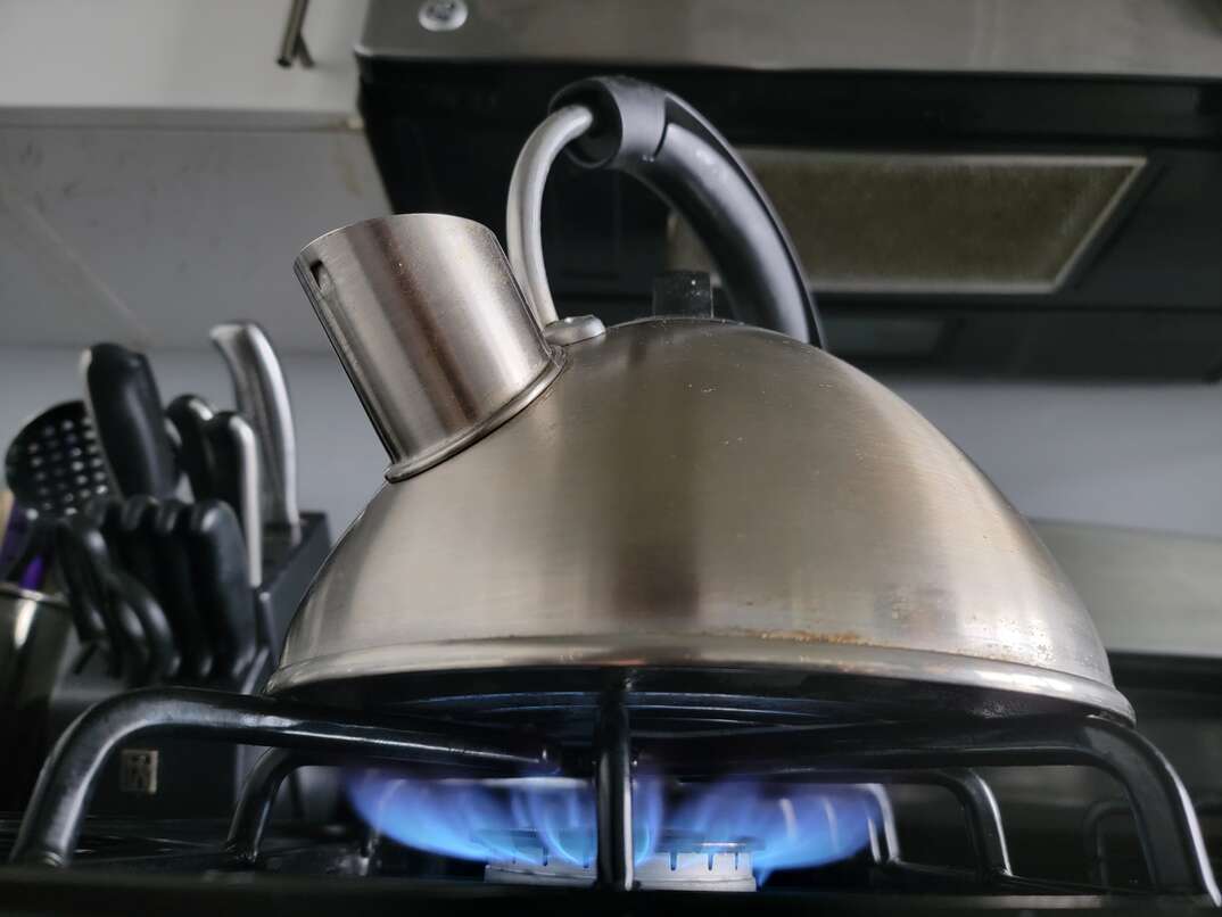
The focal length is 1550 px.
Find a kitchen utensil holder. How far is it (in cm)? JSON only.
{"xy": [183, 757], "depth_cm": 64.8}
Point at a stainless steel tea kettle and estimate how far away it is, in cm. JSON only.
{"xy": [654, 471], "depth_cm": 39.5}
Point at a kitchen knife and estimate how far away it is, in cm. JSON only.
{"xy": [265, 416], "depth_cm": 72.5}
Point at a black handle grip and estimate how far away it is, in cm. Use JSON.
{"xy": [698, 195], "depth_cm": 50.9}
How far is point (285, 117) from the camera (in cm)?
66.6
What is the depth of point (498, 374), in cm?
42.0
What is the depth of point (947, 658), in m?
0.38
